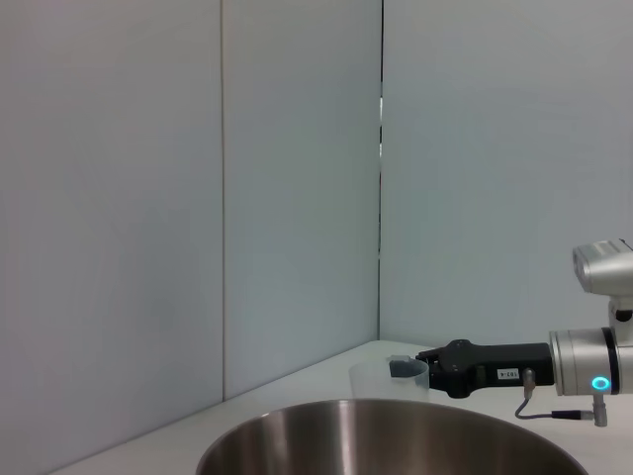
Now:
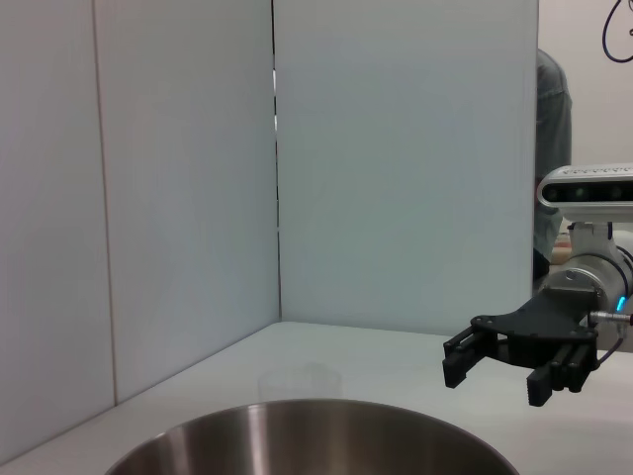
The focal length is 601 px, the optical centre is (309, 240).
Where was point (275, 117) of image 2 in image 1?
[380, 144]
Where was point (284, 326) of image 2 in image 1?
[379, 343]
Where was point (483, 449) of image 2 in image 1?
[553, 454]
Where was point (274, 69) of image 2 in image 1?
[381, 96]
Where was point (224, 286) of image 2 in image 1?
[323, 301]
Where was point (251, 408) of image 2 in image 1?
[341, 402]
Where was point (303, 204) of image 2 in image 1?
[401, 227]
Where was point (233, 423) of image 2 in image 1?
[325, 414]
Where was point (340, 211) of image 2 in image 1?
[438, 235]
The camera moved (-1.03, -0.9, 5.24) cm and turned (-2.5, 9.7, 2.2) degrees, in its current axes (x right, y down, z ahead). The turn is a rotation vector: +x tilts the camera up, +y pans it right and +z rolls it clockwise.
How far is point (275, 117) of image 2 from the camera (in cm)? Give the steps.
Same point in image 1: (380, 144)
Lens distortion: small
With the camera's turn undone = (380, 144) rotated by (2.5, -9.7, -2.2) degrees = (274, 117)
Disparity in x = 274 - 275 = -1 px, too small to triangulate
Depth ≈ 98.3 cm
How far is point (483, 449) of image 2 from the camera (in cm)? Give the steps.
Same point in image 1: (553, 454)
Lens distortion: small
With the camera's turn undone = (553, 454) rotated by (2.5, -9.7, -2.2) degrees = (446, 408)
Disparity in y = 408 - 449 = -41 px
Pixels from centre = 408 - 240 = 168 px
Depth = (focal length × move down - pixels from centre × move ahead) / disparity = (601 × (-0.9) - 168 × 5.24) / (-41) = (-540.9 - 880.32) / (-41) = -1421.22 / (-41) = 34.7 cm
